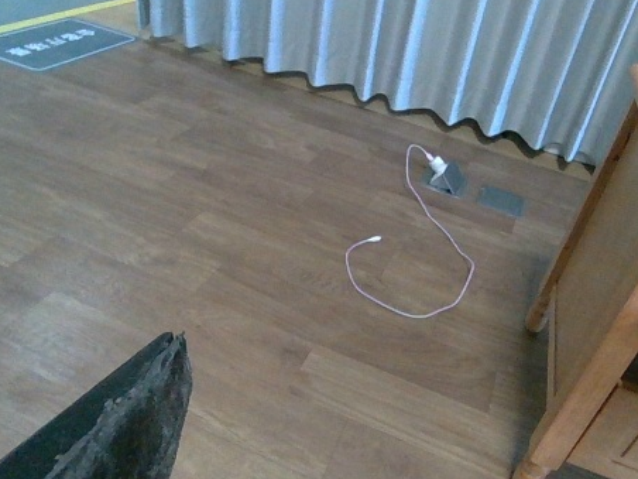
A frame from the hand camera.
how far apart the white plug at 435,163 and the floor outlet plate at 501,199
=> 0.21 meters.
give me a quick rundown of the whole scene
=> A pale cable lies in a loose curve on a brown wood-look floor, with one end plugged in at a floor outlet. A pleated grey-blue curtain runs along the back, and part of a wooden piece of furniture stands on the right. A dark, worn-looking gripper finger pokes in at the bottom left, and a dark mat with white lettering is at the top left.
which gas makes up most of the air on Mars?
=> carbon dioxide
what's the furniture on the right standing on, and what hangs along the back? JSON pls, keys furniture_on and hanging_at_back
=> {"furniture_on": "wood-look floor", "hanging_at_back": "curtain"}
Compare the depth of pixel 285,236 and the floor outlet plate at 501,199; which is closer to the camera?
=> Pixel 285,236.
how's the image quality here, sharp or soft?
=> It's a bit soft and grainy, with a cool, washed-out look.
